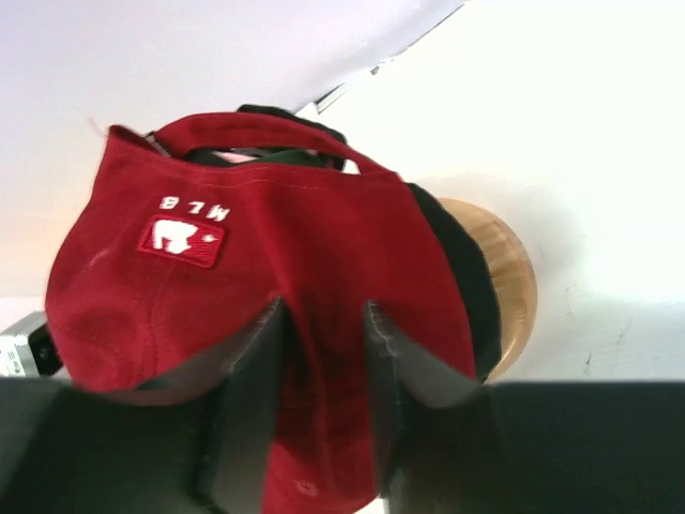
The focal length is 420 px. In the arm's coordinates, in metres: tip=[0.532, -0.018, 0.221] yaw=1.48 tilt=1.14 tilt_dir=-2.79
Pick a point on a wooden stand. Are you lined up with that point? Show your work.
Wooden stand: pixel (507, 259)
Spot straight below the gripper: (520, 305)
Error right in the image ≈ -0.008 m
Error up in the image ≈ 0.031 m
Image right, in the arm's axes = (cos(yaw), sin(yaw)) = (cos(1.48), sin(1.48)) = (0.091, 0.996)
Image up, in the arm's axes = (-sin(yaw), cos(yaw)) = (-0.996, 0.091)
Move = error right × image right + error up × image up = -0.008 × (0.091, 0.996) + 0.031 × (-0.996, 0.091) = (-0.032, -0.005) m
Goal = tip + move = (0.532, -0.018) + (-0.032, -0.005) = (0.500, -0.023) m
Distance to move = √((-0.032)² + (-0.005)²) = 0.032 m
Lined up (within 0.02 m)? 0.032 ≥ 0.02, so no
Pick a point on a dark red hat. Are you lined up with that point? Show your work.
Dark red hat: pixel (182, 248)
Spot straight below the gripper: (520, 305)
Error right in the image ≈ -0.028 m
Error up in the image ≈ 0.020 m
Image right, in the arm's axes = (cos(yaw), sin(yaw)) = (cos(1.48), sin(1.48)) = (0.091, 0.996)
Image up, in the arm's axes = (-sin(yaw), cos(yaw)) = (-0.996, 0.091)
Move = error right × image right + error up × image up = -0.028 × (0.091, 0.996) + 0.020 × (-0.996, 0.091) = (-0.022, -0.026) m
Goal = tip + move = (0.532, -0.018) + (-0.022, -0.026) = (0.510, -0.044) m
Distance to move = √((-0.022)² + (-0.026)²) = 0.034 m
Lined up (within 0.02 m)? 0.034 ≥ 0.02, so no
